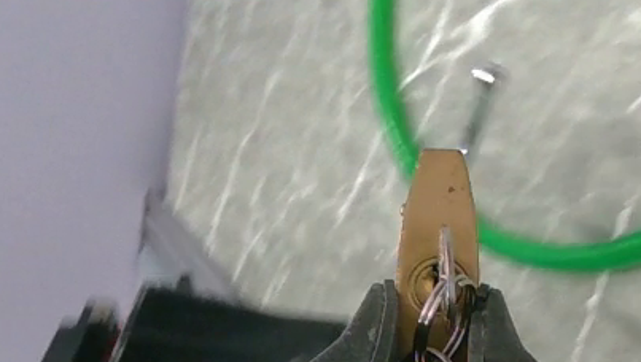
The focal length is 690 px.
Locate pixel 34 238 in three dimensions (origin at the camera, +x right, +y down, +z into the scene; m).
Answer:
(-0.268, 0.057, 0.730)

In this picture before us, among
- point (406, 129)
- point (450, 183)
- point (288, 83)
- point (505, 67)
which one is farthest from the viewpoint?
point (288, 83)

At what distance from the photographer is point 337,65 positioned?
1.457 ft

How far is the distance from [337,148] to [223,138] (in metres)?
0.183

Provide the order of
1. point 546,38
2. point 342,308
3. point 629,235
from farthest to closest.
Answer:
point 342,308
point 546,38
point 629,235

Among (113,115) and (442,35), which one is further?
(113,115)

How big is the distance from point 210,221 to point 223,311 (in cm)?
35.4

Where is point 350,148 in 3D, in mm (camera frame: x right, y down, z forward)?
(20, -20, 432)

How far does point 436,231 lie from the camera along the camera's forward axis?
133 millimetres

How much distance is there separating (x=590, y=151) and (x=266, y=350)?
152 millimetres

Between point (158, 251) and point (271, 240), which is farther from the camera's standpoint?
point (158, 251)

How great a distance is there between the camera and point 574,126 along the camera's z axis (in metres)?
0.279

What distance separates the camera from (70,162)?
2.350 ft

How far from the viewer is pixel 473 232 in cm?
13.2

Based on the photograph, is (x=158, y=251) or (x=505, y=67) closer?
(x=505, y=67)

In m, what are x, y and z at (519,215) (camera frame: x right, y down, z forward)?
(0.091, 0.015, 0.307)

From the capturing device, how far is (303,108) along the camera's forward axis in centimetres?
48.6

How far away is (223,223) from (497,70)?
13.42 inches

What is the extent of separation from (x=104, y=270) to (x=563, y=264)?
59.5cm

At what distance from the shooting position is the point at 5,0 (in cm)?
64.1

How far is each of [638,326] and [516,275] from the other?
0.068 meters

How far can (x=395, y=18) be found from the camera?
15.38 inches

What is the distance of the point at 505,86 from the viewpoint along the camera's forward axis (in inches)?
12.43
